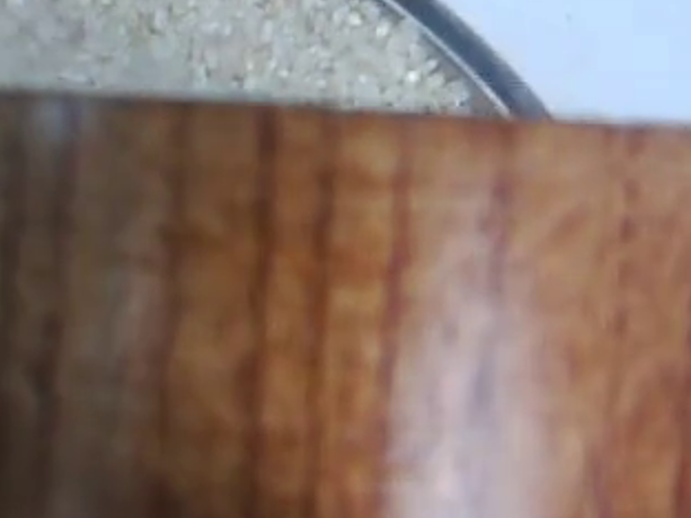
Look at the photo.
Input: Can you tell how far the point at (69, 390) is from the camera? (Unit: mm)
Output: 64 mm
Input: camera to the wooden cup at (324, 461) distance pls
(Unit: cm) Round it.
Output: 6 cm
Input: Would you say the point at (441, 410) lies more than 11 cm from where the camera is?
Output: No
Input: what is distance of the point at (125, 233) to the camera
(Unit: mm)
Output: 63 mm
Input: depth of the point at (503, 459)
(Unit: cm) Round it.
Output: 7 cm
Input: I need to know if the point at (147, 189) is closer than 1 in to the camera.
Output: No
